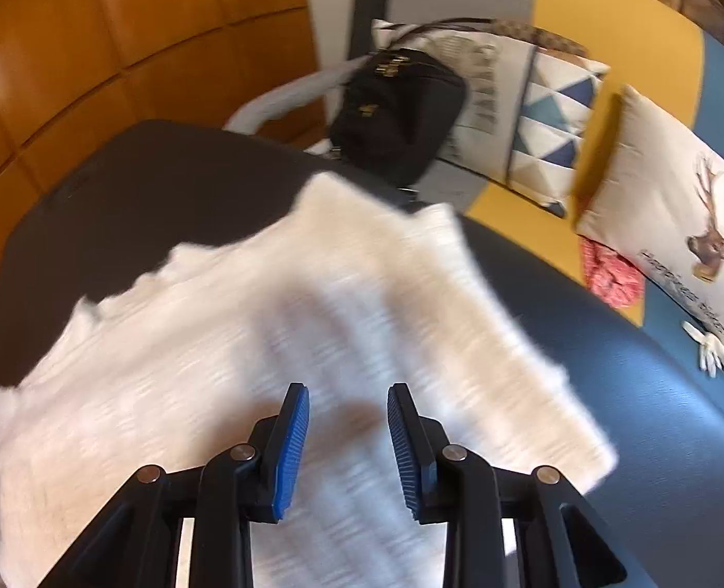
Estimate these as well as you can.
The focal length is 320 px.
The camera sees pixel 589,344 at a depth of 0.173 m.
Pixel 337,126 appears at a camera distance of 0.643 m.
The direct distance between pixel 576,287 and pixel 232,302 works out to 0.247 m.
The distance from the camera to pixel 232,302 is 0.183 m.
